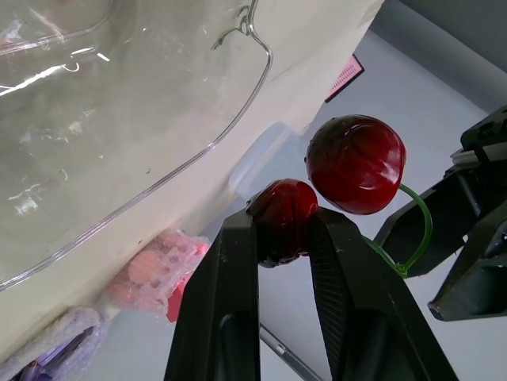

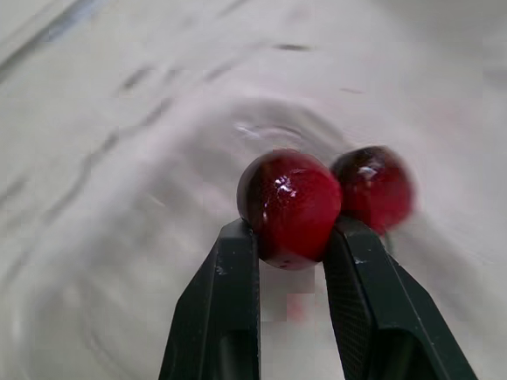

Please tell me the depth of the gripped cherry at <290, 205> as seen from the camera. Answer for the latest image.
approx. 7.9 cm
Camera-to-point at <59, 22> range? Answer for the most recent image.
approx. 12.5 cm
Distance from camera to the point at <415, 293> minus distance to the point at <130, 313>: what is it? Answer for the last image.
approx. -5.4 cm
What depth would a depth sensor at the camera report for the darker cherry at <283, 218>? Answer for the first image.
approx. 8.9 cm
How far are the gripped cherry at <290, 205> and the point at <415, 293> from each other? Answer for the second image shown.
approx. 3.1 cm
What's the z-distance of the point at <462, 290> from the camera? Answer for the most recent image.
approx. 12.3 cm
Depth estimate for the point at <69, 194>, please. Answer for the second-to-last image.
approx. 21.5 cm
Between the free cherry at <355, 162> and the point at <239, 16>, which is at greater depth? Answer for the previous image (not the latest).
the point at <239, 16>
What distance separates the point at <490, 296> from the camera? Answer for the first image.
approx. 9.8 cm
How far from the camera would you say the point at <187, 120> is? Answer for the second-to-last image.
approx. 28.2 cm
